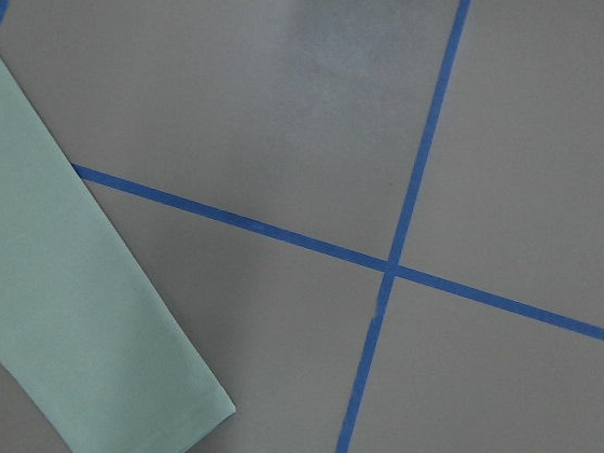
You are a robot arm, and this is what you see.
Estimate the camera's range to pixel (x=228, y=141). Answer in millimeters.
That's 438 millimeters.
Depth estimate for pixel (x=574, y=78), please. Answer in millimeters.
It's 462 millimeters away.
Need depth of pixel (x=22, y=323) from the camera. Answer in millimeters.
I'd estimate 409 millimeters.
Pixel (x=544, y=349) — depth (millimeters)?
Roughly 431 millimeters.
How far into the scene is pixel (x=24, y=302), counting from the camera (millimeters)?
It's 412 millimeters away.
